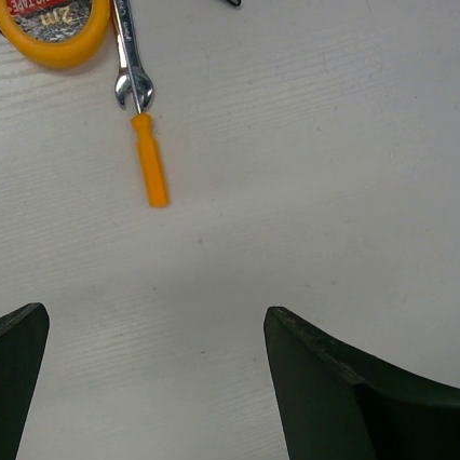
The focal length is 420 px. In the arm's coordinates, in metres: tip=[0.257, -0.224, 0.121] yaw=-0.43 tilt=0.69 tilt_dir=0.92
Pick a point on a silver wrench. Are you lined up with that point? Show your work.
Silver wrench: pixel (129, 65)
Spot straight below the gripper: (131, 258)
Gap right in the picture ≈ 0.000 m
Gap up in the picture ≈ 0.105 m
Picture right, in the arm's axes = (cos(yaw), sin(yaw)) = (cos(-0.43), sin(-0.43)) = (0.909, -0.417)
Picture up, in the arm's axes = (-sin(yaw), cos(yaw)) = (0.417, 0.909)
Move = gap right · picture right + gap up · picture up = 0.000 · (0.909, -0.417) + 0.105 · (0.417, 0.909) = (0.044, 0.095) m
Target = tip + move = (0.257, -0.224) + (0.044, 0.095) = (0.301, -0.129) m
Length of the move = √(0.044² + 0.095²) = 0.105 m
Lined up (within 0.02 m)? 0.105 ≥ 0.02, so no
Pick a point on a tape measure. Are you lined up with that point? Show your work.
Tape measure: pixel (51, 27)
Spot straight below the gripper: (131, 258)
Gap right in the picture ≈ -0.037 m
Gap up in the picture ≈ 0.116 m
Picture right, in the arm's axes = (cos(yaw), sin(yaw)) = (cos(-0.43), sin(-0.43)) = (0.909, -0.417)
Picture up, in the arm's axes = (-sin(yaw), cos(yaw)) = (0.417, 0.909)
Move = gap right · picture right + gap up · picture up = -0.037 · (0.909, -0.417) + 0.116 · (0.417, 0.909) = (0.015, 0.121) m
Target = tip + move = (0.257, -0.224) + (0.015, 0.121) = (0.272, -0.103) m
Length of the move = √(0.015² + 0.121²) = 0.122 m
Lined up (within 0.02 m)? 0.122 ≥ 0.02, so no
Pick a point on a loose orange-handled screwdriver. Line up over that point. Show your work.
Loose orange-handled screwdriver: pixel (149, 162)
Spot straight below the gripper: (131, 258)
Gap right in the picture ≈ 0.010 m
Gap up in the picture ≈ 0.054 m
Picture right, in the arm's axes = (cos(yaw), sin(yaw)) = (cos(-0.43), sin(-0.43)) = (0.909, -0.417)
Picture up, in the arm's axes = (-sin(yaw), cos(yaw)) = (0.417, 0.909)
Move = gap right · picture right + gap up · picture up = 0.010 · (0.909, -0.417) + 0.054 · (0.417, 0.909) = (0.032, 0.045) m
Target = tip + move = (0.257, -0.224) + (0.032, 0.045) = (0.289, -0.179) m
Length of the move = √(0.032² + 0.045²) = 0.055 m
Lined up to begin with (within 0.02 m)? 0.055 ≥ 0.02, so no
